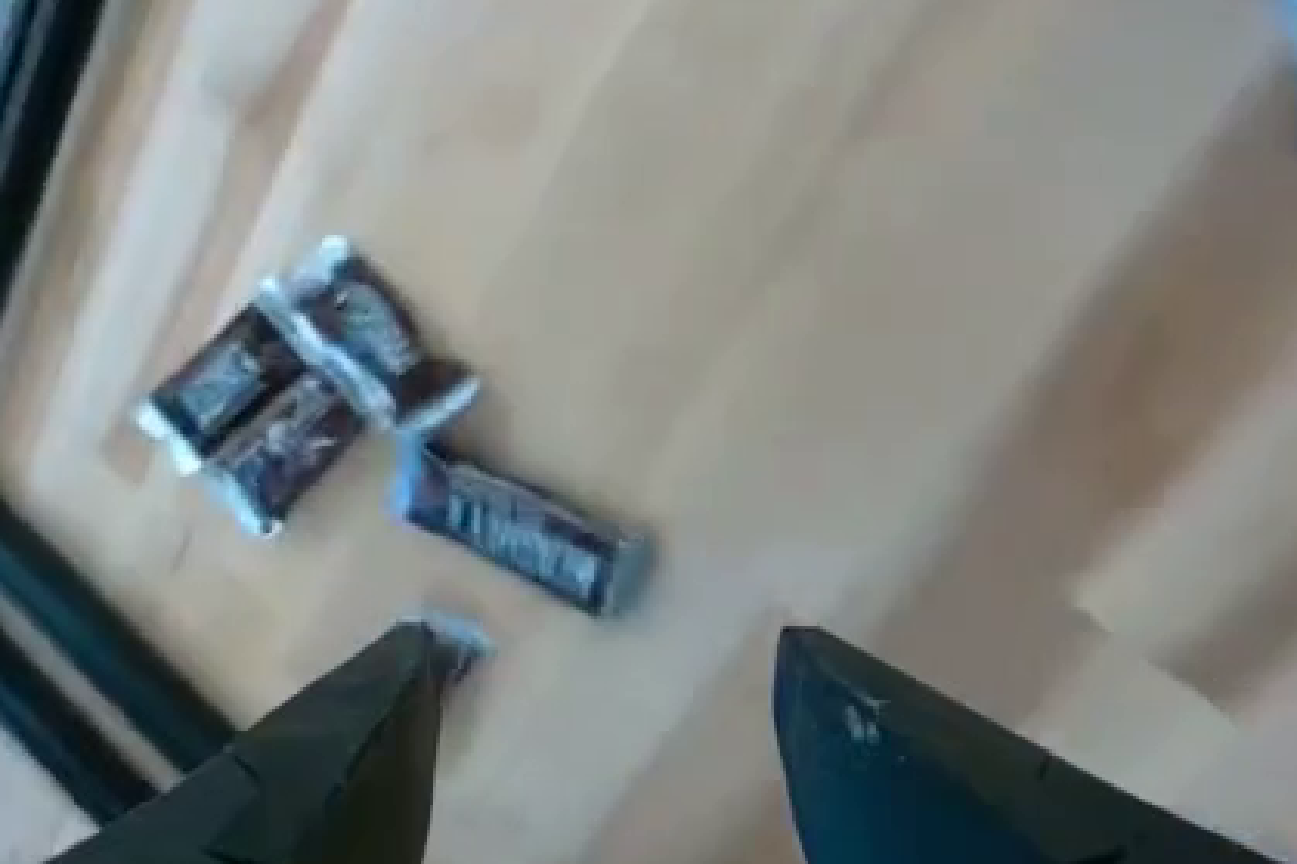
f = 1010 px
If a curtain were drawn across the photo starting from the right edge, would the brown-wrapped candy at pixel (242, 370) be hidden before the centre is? no
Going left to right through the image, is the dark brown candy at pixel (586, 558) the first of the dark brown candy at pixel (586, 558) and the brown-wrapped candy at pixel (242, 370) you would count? no
